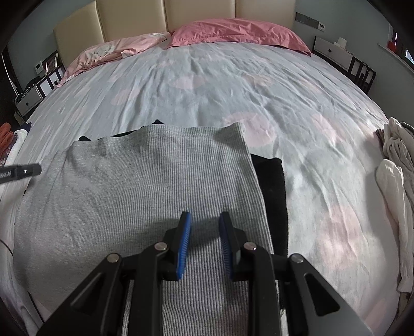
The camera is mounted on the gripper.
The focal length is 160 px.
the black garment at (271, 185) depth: 5.3 inches
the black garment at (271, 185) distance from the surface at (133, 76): 17.0 inches
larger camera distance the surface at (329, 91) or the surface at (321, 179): the surface at (329, 91)
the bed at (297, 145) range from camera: 7.1 inches
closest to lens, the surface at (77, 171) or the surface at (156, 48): the surface at (77, 171)
